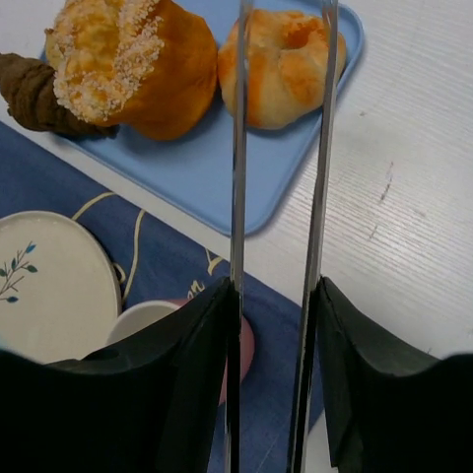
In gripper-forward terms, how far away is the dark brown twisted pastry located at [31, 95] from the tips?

~8.7 inches.

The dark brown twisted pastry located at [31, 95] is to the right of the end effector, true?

No.

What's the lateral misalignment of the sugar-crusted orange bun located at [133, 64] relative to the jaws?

Left 4.1 inches.

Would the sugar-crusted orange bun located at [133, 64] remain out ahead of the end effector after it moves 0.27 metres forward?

No.

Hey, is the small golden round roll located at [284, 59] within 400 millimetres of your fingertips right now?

Yes.

